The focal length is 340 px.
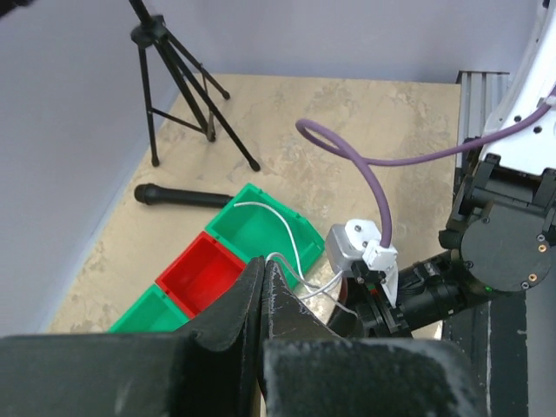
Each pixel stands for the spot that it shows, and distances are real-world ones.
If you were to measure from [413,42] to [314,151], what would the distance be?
1.040 ft

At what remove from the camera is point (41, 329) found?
0.657 m

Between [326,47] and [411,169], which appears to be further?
[326,47]

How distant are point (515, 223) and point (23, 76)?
75.1 cm

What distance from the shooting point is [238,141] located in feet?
2.252

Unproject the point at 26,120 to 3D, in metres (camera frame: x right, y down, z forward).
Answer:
(-0.461, -0.163, 0.600)

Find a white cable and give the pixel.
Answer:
(265,204)

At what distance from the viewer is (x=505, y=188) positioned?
28.4cm

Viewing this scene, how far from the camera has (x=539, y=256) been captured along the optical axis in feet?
0.752

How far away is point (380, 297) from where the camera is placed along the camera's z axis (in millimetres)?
290

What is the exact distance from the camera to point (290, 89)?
0.843 metres

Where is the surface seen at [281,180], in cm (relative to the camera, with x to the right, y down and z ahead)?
(-0.5, -6.5, 71.6)

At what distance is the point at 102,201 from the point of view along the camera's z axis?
772mm

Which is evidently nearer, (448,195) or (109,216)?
(448,195)

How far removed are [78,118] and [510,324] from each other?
33.98 inches

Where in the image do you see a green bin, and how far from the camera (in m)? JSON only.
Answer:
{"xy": [248, 237], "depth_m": 0.662}

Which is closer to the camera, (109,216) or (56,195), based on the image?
(56,195)

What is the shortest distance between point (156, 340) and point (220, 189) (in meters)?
0.715

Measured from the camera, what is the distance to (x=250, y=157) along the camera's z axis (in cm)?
71.4
